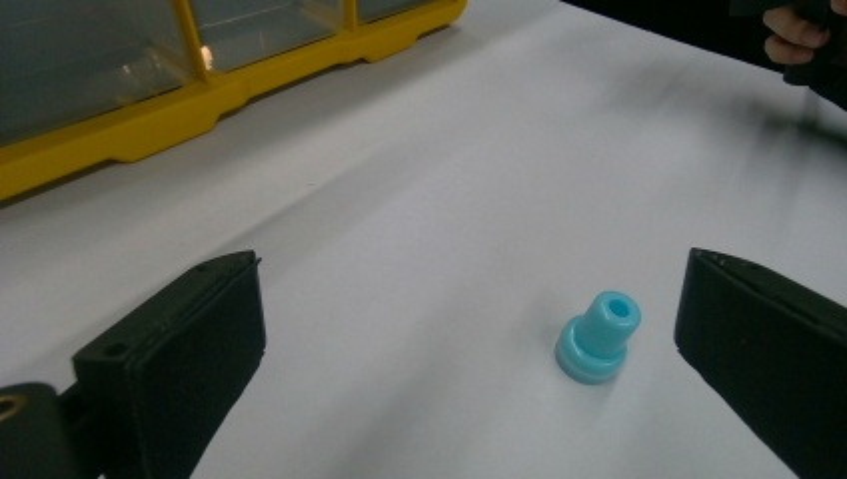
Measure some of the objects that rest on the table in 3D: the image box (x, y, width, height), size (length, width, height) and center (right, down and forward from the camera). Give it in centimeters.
light blue plastic part: [555, 291, 86, 92]; [2.2, 2.1, 3.7]; [6.6, 4.1, 16.8] cm

